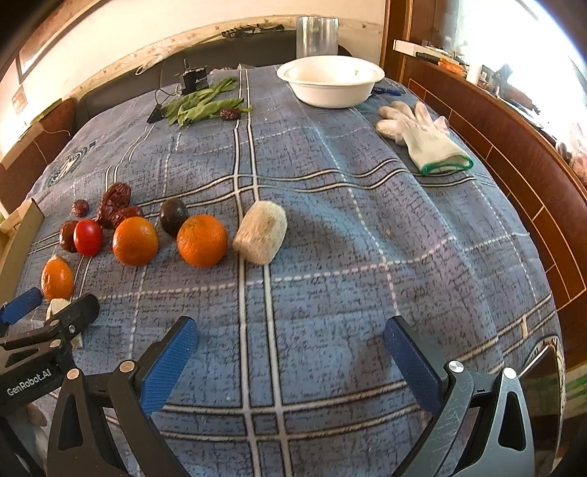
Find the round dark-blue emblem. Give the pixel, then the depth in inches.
I don't see the round dark-blue emblem anywhere in the frame.

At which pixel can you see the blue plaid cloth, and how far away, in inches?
(330, 219), 5.6 inches

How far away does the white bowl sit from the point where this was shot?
~8.0 inches

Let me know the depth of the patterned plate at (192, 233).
I can't tell, because I don't see any patterned plate.

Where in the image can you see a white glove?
(421, 135)

